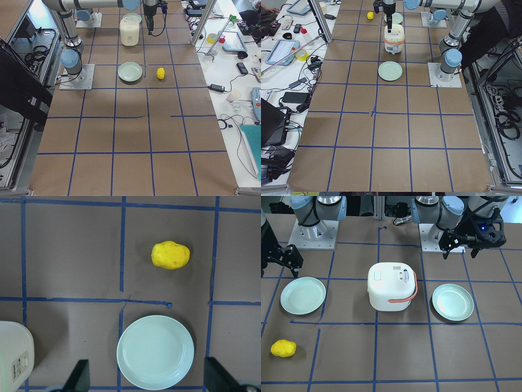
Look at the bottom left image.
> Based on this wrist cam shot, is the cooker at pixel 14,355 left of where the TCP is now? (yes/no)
Yes
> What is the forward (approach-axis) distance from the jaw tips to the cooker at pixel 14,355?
Approx. 21.3 cm
